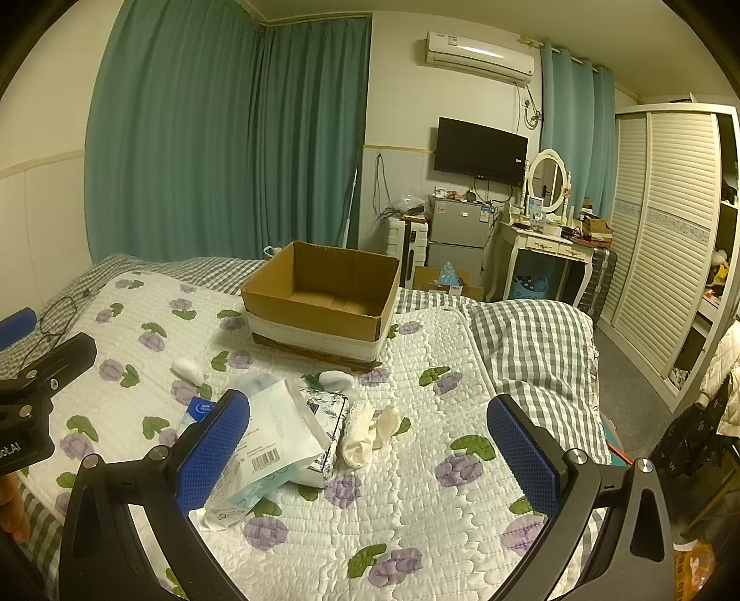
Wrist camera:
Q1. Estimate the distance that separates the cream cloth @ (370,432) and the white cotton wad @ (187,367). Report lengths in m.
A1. 0.269 metres

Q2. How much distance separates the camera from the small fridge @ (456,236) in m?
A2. 1.749 metres

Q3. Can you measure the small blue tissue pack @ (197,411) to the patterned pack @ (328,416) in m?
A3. 0.173 metres

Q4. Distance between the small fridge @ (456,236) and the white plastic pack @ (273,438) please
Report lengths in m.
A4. 1.767 metres

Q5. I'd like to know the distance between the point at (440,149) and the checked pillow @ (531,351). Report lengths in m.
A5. 1.887 metres

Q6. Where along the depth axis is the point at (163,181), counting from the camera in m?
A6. 1.059 metres

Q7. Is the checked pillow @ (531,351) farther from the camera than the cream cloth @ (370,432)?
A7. yes

